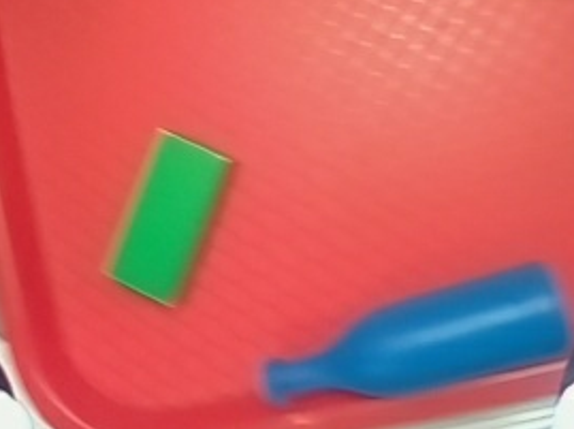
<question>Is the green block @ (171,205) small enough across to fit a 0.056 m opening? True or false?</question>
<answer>true</answer>
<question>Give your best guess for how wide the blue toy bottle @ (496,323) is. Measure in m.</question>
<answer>about 0.032 m</answer>
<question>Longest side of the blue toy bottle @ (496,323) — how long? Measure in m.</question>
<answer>about 0.110 m</answer>
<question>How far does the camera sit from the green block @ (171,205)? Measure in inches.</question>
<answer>about 11.0 in</answer>
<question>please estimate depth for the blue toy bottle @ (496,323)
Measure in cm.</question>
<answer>about 23.9 cm</answer>
